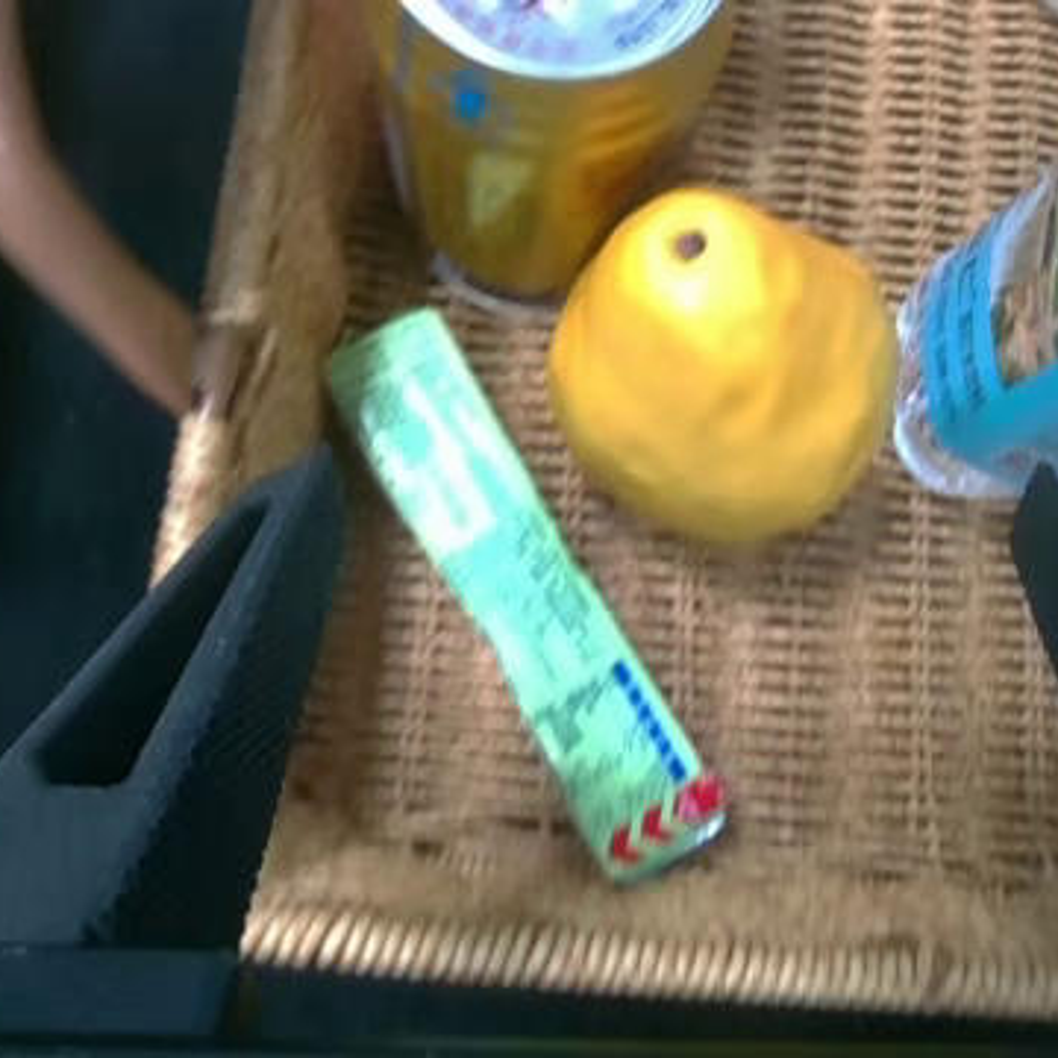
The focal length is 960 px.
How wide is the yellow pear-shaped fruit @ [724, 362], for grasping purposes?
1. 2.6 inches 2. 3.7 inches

1

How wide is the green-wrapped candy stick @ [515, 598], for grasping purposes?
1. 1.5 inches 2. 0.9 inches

2

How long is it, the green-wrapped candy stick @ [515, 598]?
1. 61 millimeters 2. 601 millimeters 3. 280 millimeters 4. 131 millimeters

4

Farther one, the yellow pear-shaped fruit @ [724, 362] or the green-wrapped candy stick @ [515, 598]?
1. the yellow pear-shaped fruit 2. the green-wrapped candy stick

2

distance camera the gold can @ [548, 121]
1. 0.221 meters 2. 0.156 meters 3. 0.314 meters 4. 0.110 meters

2

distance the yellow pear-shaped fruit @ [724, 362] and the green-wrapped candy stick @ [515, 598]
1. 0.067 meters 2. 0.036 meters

1

